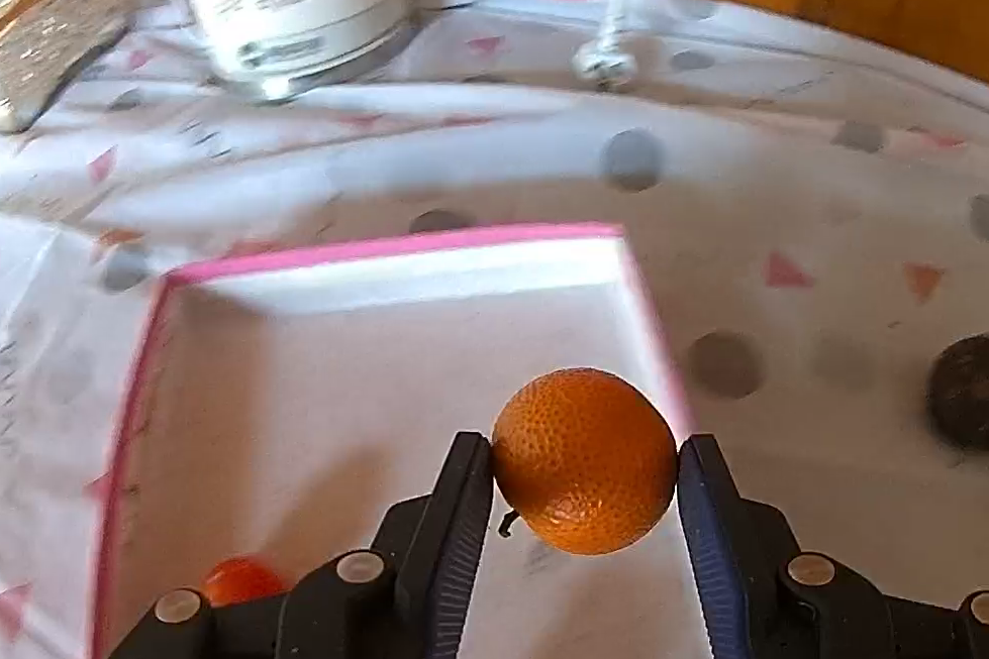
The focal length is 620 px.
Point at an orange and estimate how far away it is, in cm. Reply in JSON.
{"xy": [584, 455], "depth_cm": 10.7}
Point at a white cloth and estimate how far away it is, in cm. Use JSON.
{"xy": [830, 209], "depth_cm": 30.9}
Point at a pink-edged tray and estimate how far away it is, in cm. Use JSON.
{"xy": [303, 392], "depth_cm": 21.2}
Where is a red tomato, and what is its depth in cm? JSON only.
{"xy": [235, 578], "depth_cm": 14.3}
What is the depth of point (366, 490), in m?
0.19
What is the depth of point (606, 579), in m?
0.18
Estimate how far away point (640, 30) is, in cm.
41.9
